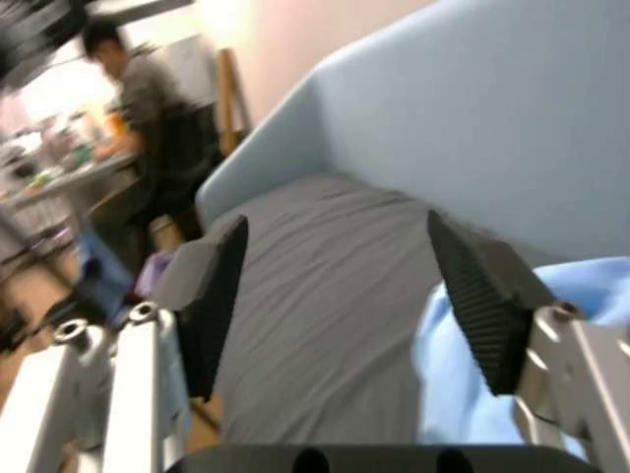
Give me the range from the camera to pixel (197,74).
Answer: 4.546 meters
